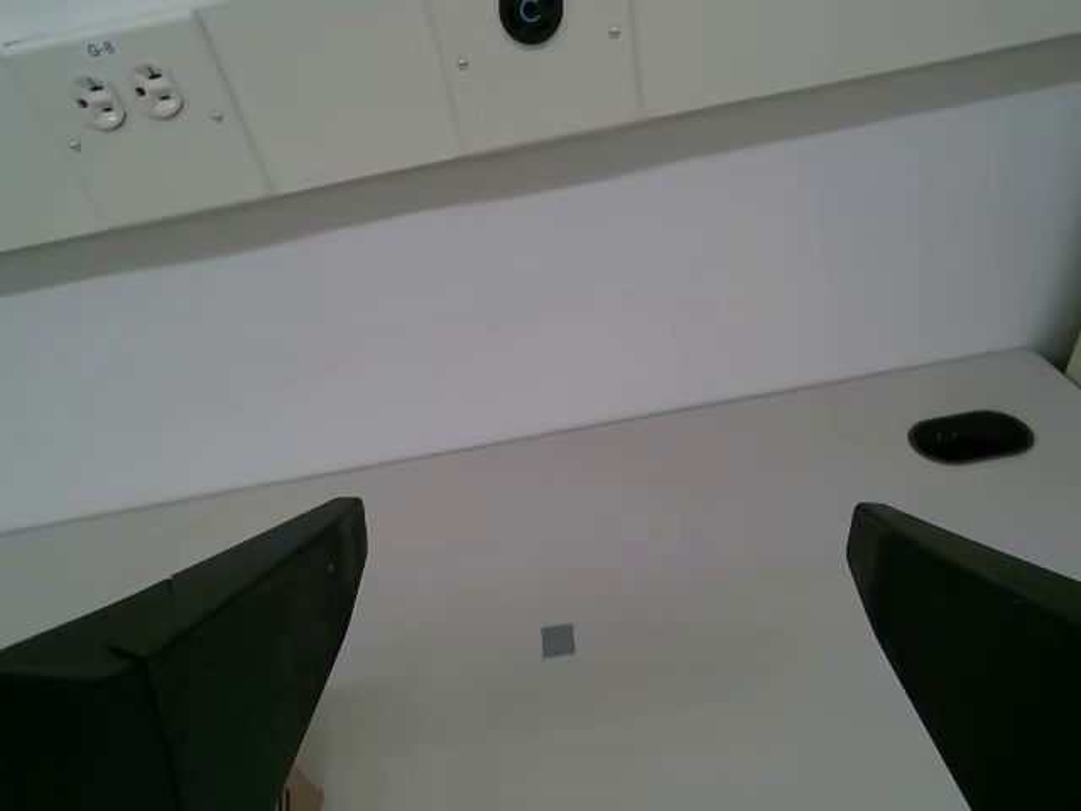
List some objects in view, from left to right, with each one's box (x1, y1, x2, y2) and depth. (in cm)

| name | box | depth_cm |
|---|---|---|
| white electrical outlet | [0, 10, 270, 226] | 42.3 |
| small gray square | [542, 623, 576, 659] | 49.4 |

